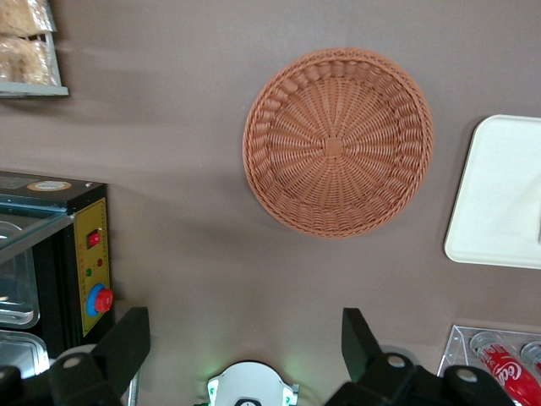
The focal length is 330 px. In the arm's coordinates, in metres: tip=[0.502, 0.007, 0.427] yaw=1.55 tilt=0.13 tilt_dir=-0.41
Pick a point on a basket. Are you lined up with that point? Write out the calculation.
Basket: at (338, 142)
Spot straight below the gripper: (275, 169)
Error right in the picture ~ 0.104 m
Error up in the picture ~ 0.046 m
Picture right, in the arm's axes = (cos(yaw), sin(yaw)) = (cos(1.55), sin(1.55)) = (0.021, 1.000)
Picture up, in the arm's axes = (-sin(yaw), cos(yaw)) = (-1.000, 0.021)
Move = error right * picture right + error up * picture up = 0.104 * (0.021, 1.000) + 0.046 * (-1.000, 0.021) = (-0.044, 0.105) m
New position = tip + move = (0.502, 0.007) + (-0.044, 0.105) = (0.458, 0.112) m
Length of the move = sqrt((-0.044)**2 + 0.105**2) = 0.114 m
Lined up (within 0.02 m)? 0.114 >= 0.02, so no
